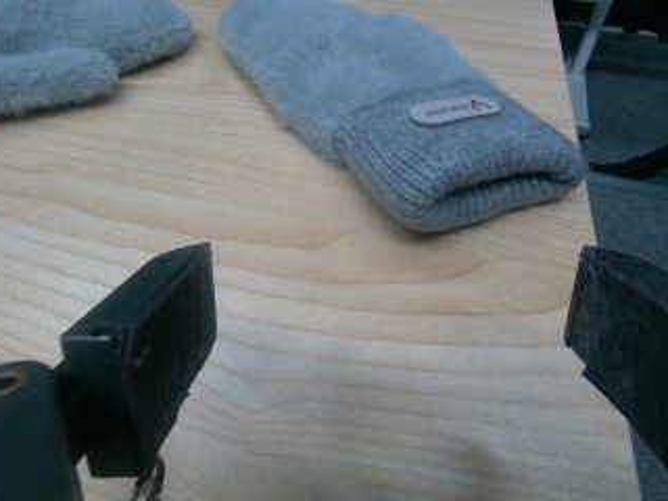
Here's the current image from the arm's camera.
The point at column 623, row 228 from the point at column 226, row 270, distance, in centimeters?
~116.3 cm
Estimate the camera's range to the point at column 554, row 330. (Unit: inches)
Roughly 5.6 in.
